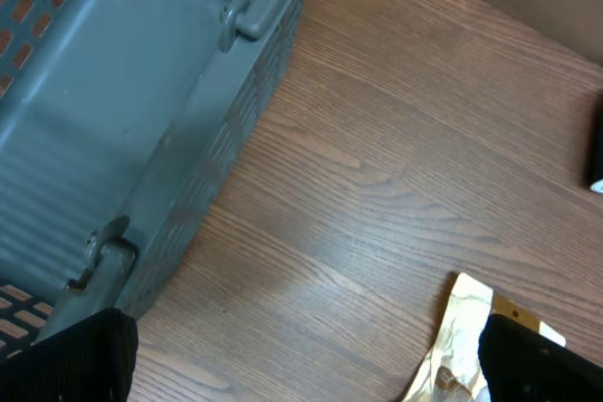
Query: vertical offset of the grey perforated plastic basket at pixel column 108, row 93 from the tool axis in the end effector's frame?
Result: Up: 0.5 centimetres
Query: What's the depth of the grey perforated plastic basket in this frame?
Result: Approx. 40.1 centimetres
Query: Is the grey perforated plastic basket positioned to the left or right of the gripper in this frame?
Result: Left
